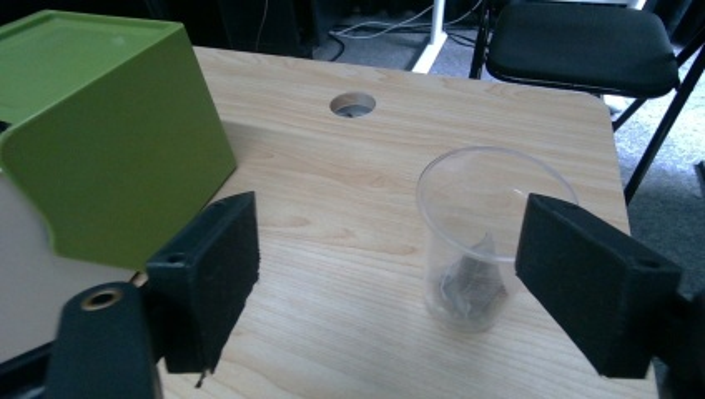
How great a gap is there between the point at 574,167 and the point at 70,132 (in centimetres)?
35.3

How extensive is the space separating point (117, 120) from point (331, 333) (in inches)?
7.01

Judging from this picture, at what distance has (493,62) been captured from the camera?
80.0 cm

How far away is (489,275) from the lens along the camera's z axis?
0.151m

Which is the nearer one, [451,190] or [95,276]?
[451,190]

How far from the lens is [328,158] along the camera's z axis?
33.2 cm

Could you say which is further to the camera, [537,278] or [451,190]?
[451,190]

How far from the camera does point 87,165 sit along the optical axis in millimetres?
197

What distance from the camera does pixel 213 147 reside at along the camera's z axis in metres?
0.293

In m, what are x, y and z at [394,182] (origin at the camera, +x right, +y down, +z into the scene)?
(0.036, -0.014, 0.306)

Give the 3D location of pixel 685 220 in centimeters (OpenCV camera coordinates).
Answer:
(92.4, 5.9, 99.4)

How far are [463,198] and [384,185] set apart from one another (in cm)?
11.9

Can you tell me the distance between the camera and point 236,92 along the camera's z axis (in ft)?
1.400

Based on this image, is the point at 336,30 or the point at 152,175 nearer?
the point at 152,175

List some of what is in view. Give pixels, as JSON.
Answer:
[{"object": "clear round plastic cup", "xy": [471, 241]}]

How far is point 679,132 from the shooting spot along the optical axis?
1.244 meters

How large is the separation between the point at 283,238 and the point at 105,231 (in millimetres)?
112

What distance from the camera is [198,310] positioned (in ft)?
0.214
